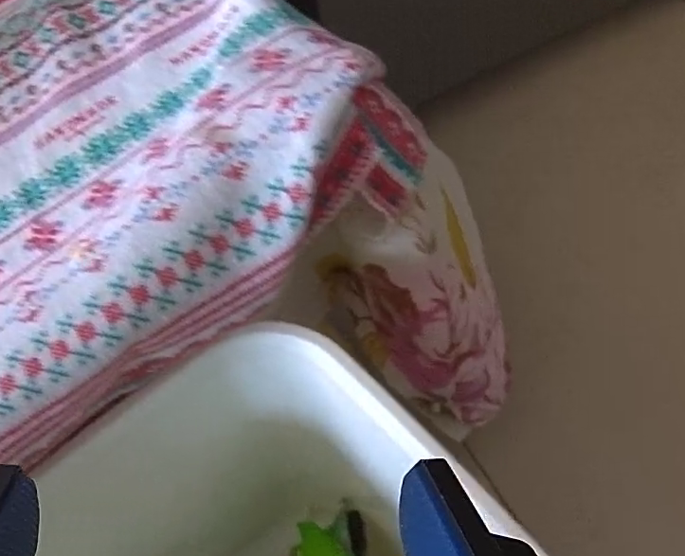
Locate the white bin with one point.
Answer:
[315,426]

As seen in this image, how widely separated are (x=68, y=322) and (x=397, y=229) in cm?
15.7

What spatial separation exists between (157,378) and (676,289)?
1.635ft

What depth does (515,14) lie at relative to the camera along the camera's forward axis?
62.1 cm

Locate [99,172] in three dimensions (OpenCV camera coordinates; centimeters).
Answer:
(-9.8, -4.3, 27.5)

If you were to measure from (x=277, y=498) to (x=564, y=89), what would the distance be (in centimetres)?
52.2

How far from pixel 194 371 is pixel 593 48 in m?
0.656

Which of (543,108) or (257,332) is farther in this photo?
(543,108)

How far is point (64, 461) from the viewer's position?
260 mm

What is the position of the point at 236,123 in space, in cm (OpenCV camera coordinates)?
(-3.9, -5.9, 26.3)

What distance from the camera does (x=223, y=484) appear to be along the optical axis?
385 mm

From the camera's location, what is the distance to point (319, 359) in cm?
28.7

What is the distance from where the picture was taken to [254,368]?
303mm

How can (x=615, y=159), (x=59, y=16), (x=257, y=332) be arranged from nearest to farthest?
(x=257, y=332) < (x=59, y=16) < (x=615, y=159)

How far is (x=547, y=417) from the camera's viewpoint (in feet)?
1.770

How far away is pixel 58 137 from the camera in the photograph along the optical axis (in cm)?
28.7

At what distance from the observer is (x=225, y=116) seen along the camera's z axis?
265 mm

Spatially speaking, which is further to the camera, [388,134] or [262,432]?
[262,432]
